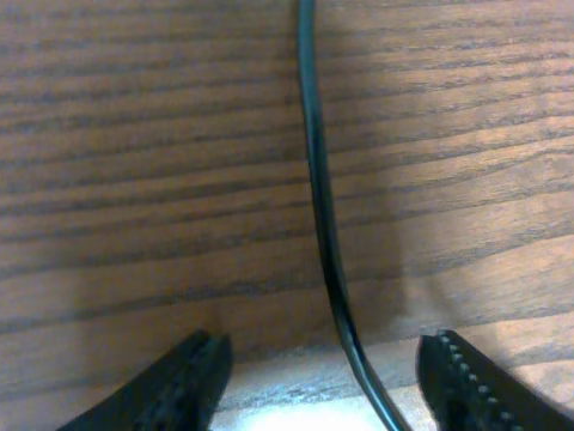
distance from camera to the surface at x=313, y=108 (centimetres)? 10.6 centimetres.
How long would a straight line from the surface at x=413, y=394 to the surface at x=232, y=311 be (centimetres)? 5.9 centimetres.
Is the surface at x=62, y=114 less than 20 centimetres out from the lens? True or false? True.
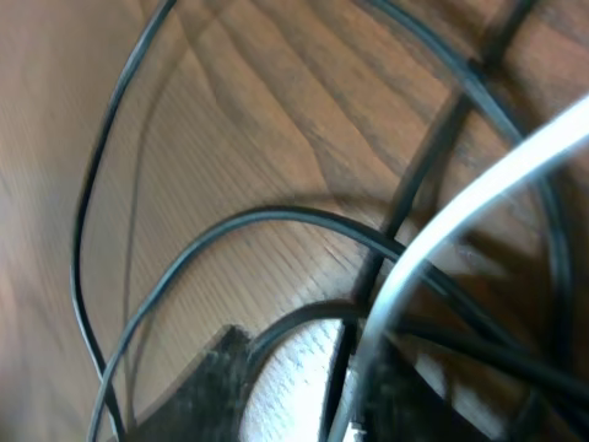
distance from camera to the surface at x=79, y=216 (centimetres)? 23.0 centimetres.
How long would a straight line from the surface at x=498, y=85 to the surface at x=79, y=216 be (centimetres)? 22.3 centimetres.
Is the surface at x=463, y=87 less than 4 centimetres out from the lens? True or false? False.
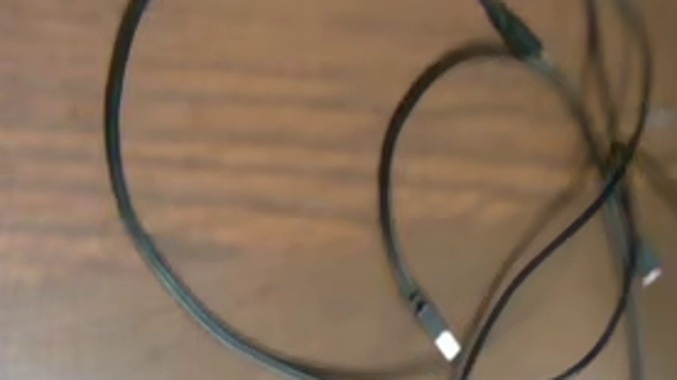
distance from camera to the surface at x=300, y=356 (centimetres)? 35.3 centimetres.
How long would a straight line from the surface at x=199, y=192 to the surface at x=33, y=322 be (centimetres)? 7.4 centimetres.
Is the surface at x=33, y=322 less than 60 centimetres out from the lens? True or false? True.
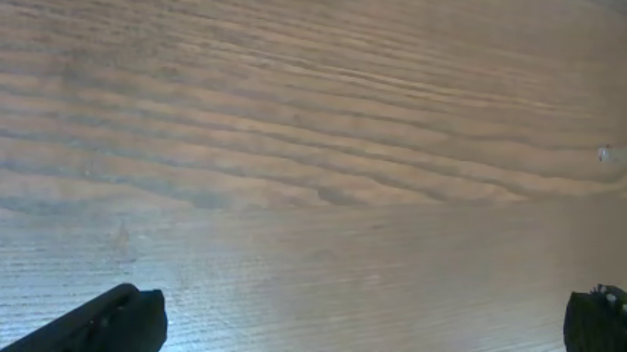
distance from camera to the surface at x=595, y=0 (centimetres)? 42.8 centimetres.
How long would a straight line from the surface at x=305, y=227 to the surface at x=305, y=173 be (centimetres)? 3.6 centimetres.
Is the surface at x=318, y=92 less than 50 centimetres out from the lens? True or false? True.
